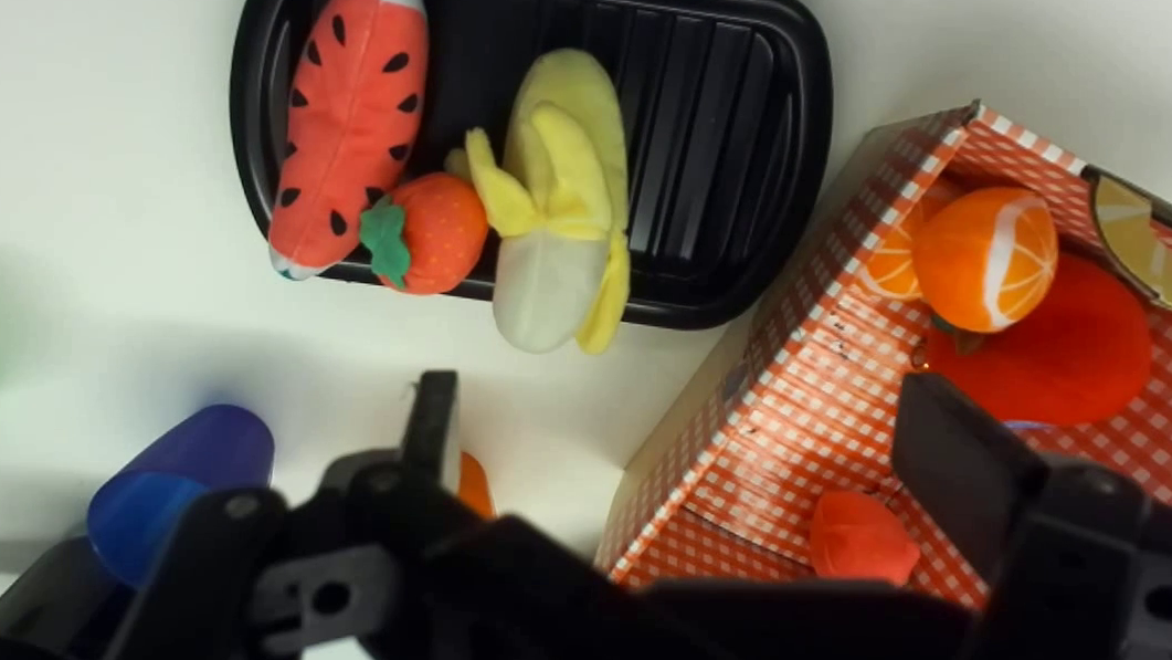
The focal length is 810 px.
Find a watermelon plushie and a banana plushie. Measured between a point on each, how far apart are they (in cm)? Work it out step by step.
Watermelon plushie: at (359, 79), depth ≈ 32.1 cm
Banana plushie: at (555, 195), depth ≈ 31.9 cm
Gap in the image plane ≈ 9.0 cm
Depth gap = 32.1 - 31.9 = 0.2 cm
Straight-line distance = √(gap in the image plane² + depth gap²) = √(9.0² + 0.2²) = 9.0 cm
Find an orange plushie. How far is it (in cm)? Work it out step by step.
Pixel: (986, 244)
Edge pixels: (959, 199), (1019, 320)
Size in the image = √((1019 - 959)² + (320 - 199)²) = 135 px
Real size ≈ 5.1 cm
Depth = focal length × real size / size in the image = 810 × 5.1 / 135 = 30.6 cm
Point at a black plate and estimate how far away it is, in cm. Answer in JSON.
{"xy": [707, 45], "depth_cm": 35.7}
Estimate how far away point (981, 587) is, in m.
0.390
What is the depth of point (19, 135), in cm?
39.7
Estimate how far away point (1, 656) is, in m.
0.423
